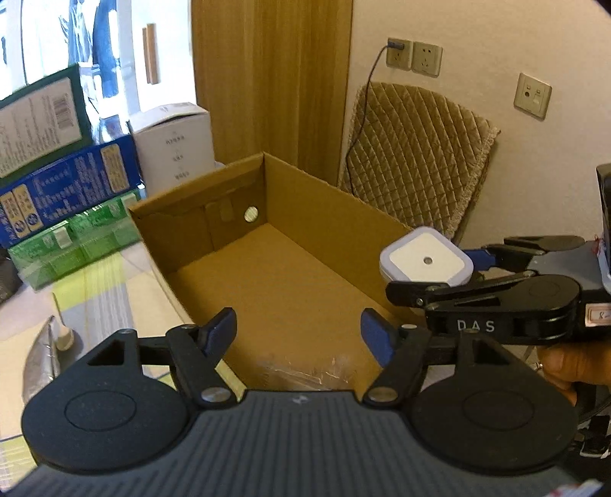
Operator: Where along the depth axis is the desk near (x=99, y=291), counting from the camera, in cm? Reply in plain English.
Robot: Estimated at 35.4 cm.
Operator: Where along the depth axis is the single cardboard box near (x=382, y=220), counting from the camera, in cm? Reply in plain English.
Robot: Estimated at 29.5 cm.
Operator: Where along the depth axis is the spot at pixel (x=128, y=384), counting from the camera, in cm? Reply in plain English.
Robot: Estimated at 5.6 cm.
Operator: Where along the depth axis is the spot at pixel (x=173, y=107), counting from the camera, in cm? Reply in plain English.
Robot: Estimated at 43.8 cm.
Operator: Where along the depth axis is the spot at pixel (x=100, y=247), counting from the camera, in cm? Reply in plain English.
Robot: Estimated at 38.9 cm.
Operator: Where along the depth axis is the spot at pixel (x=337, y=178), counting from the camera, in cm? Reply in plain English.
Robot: Estimated at 104.2 cm.
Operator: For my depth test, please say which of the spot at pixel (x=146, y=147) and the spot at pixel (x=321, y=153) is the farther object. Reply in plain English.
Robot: The spot at pixel (x=321, y=153) is farther.
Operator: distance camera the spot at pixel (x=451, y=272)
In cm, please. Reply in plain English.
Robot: Estimated at 20.0 cm.
